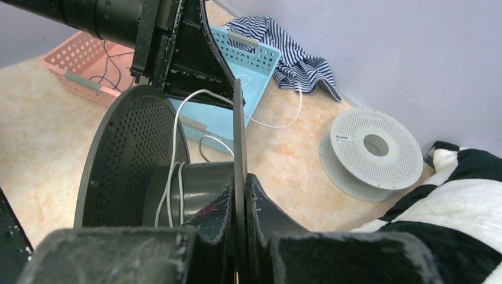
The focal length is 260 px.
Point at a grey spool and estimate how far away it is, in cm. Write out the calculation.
Location: (370, 154)
Endpoints: (329, 133), (415, 182)
Span in the image = √((415 − 329)² + (182 − 133)²) = 99 px
Physical span ≈ 18.8 cm
Depth = focal length × physical span / span in the image = 260 × 18.8 / 99 = 49.4 cm
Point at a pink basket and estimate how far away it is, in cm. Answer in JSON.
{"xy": [76, 61], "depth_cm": 56.8}
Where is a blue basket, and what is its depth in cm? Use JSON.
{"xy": [199, 126], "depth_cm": 46.9}
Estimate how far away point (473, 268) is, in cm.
28.2
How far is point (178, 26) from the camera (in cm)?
19.9
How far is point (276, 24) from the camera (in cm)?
75.6
